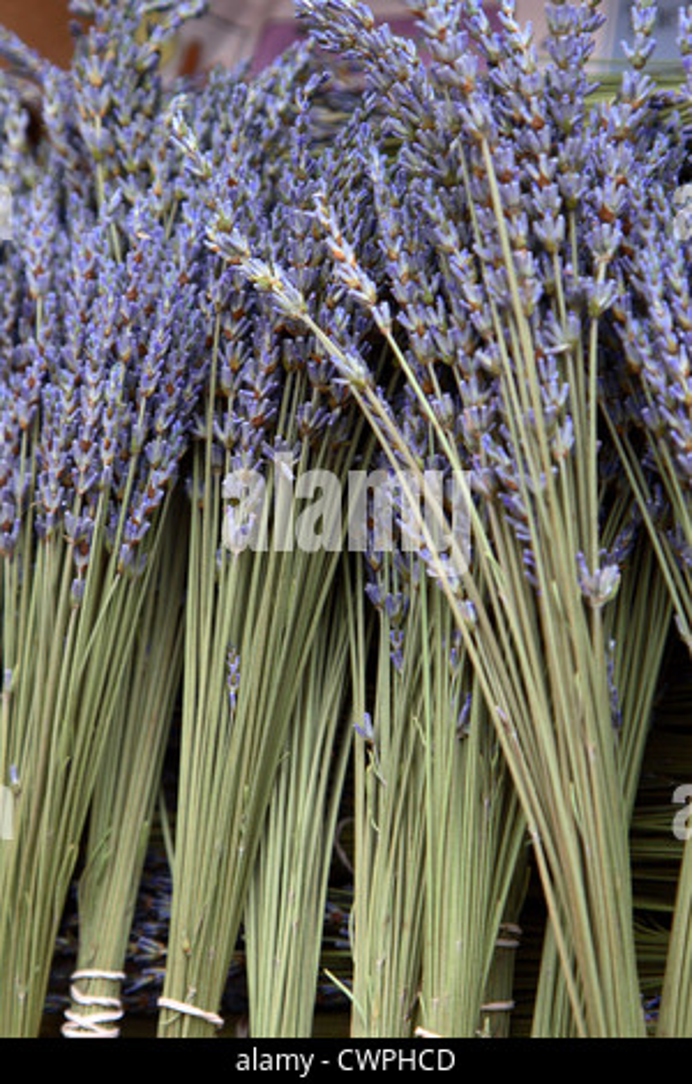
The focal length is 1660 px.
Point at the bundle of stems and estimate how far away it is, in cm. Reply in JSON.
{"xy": [128, 799], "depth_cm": 61.3}
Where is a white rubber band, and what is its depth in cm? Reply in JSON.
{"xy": [93, 1002], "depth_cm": 59.1}
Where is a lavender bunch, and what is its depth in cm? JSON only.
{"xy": [250, 543], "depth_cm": 58.9}
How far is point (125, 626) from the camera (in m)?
0.606
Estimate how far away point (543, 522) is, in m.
0.527
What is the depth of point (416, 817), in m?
0.574
